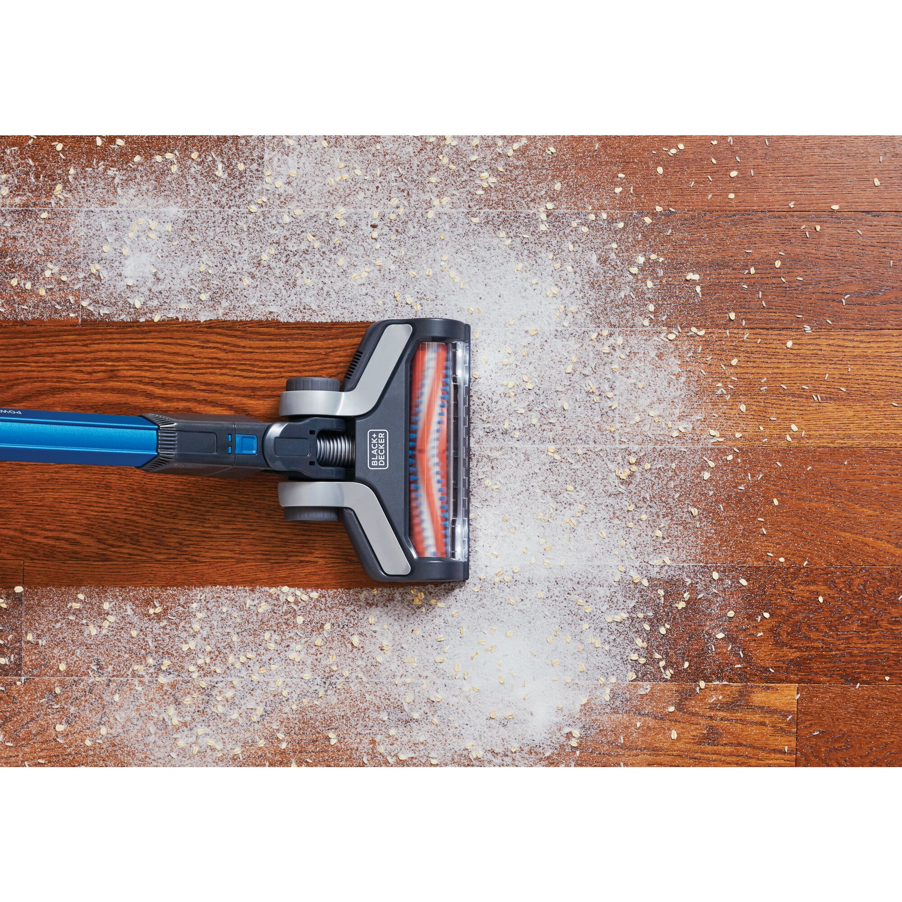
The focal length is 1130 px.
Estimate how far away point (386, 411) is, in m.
1.07
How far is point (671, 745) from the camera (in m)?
1.10
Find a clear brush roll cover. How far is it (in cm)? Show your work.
Position in the image: (440, 449)
Edge pixels: (440, 342), (440, 557)
Size in pixels = 557 - 342 = 215 px
Physical size: about 20.5 cm
Depth = focal length * physical size / size in pixels = 1130 * 20.5 / 215 = 107.7 cm
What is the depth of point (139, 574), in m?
1.10
